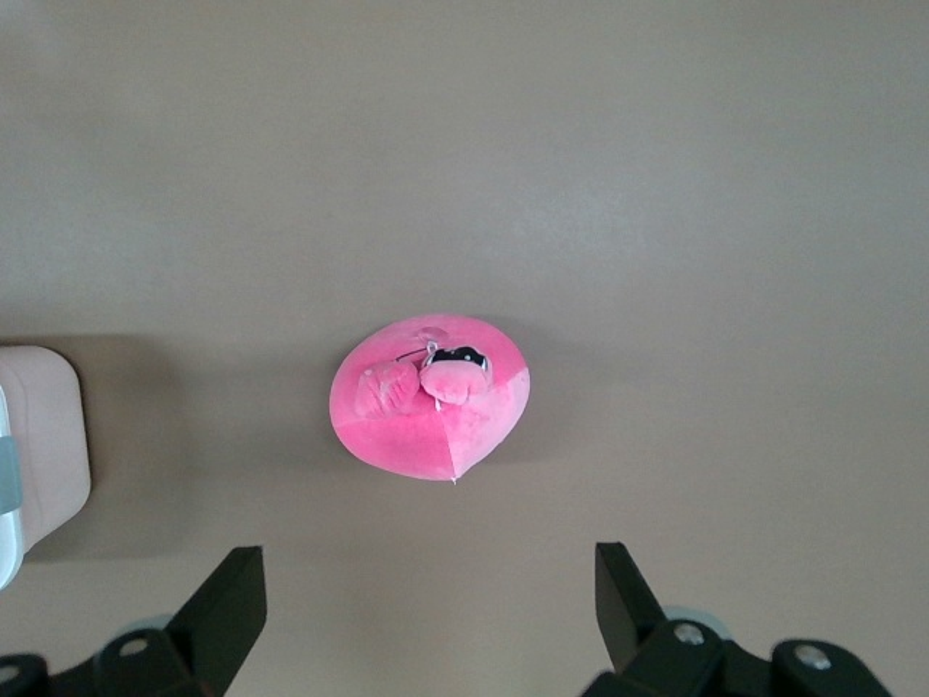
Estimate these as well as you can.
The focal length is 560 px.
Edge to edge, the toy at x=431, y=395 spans 17.4cm.
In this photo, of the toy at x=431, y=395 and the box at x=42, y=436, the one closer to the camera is the toy.
